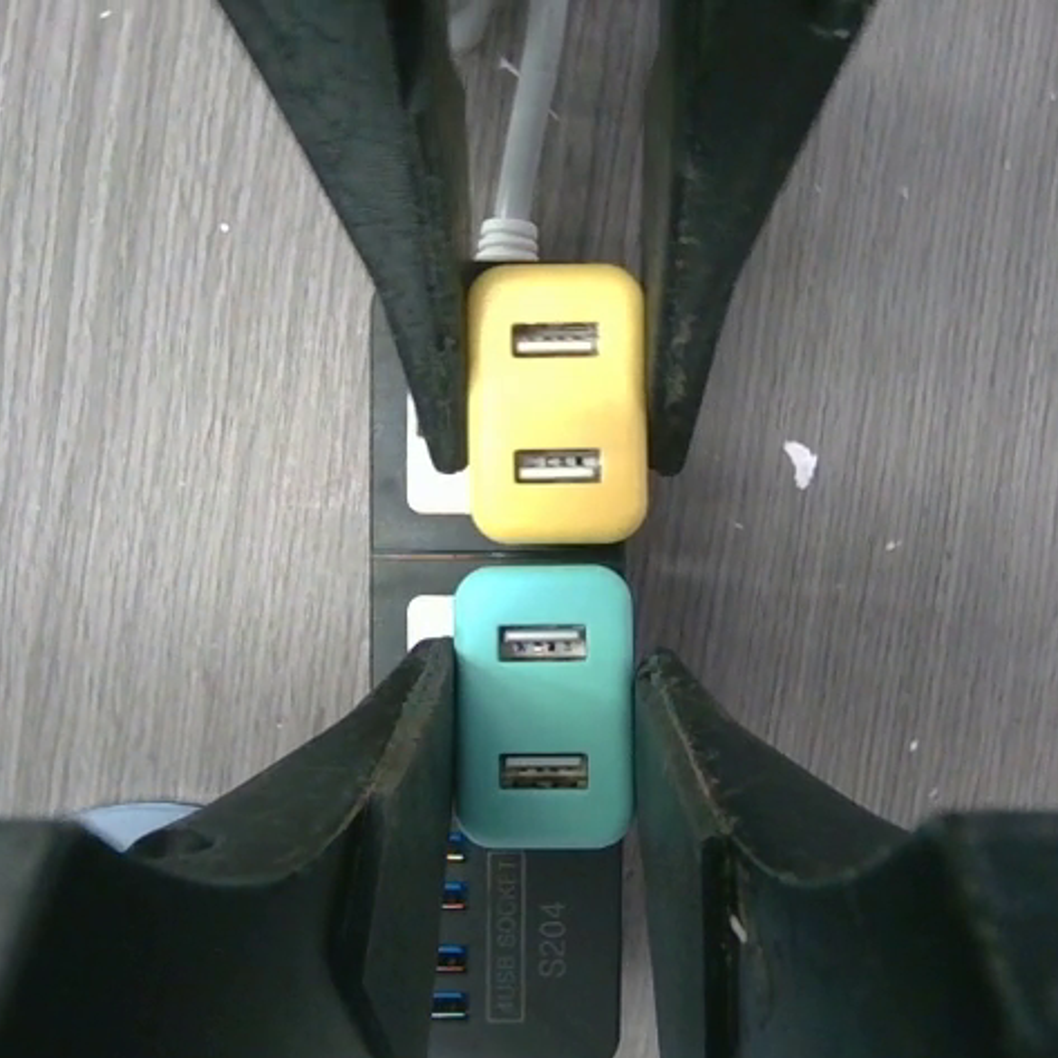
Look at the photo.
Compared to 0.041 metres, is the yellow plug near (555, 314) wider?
no
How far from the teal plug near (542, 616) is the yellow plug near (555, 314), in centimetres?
They're about 4.2 centimetres apart.
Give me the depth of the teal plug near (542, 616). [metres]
It's 0.136 metres away.
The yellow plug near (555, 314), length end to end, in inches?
I'd guess 1.5 inches.
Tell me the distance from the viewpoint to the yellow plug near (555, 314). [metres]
0.136 metres, roughly.
